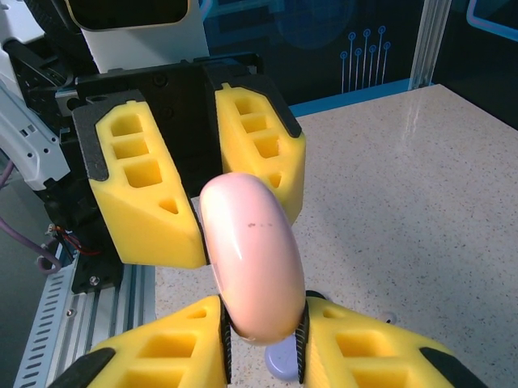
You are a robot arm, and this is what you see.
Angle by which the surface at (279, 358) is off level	6 deg
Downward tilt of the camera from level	42 deg
